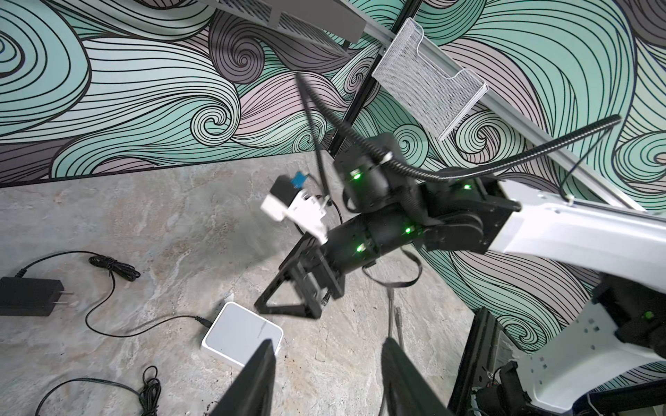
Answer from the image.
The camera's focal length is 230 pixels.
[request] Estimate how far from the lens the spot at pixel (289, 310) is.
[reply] 264 millimeters
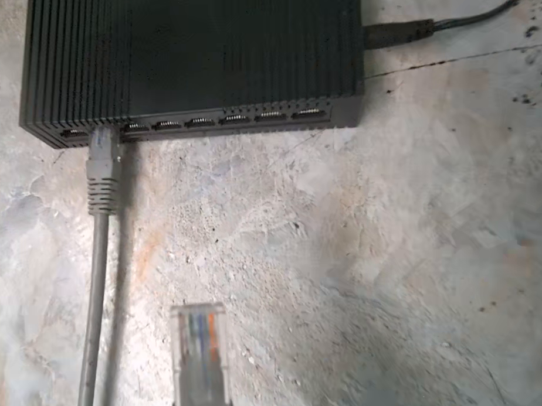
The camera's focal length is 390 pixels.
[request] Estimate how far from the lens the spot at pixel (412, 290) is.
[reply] 160 millimeters
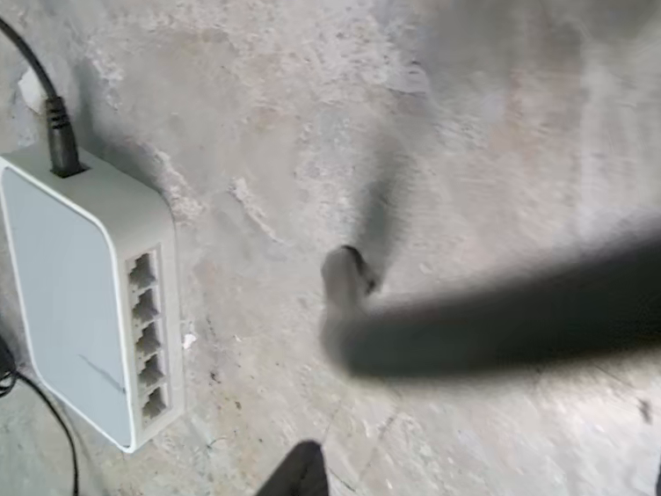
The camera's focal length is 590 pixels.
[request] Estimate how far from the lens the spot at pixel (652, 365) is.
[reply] 129 millimeters
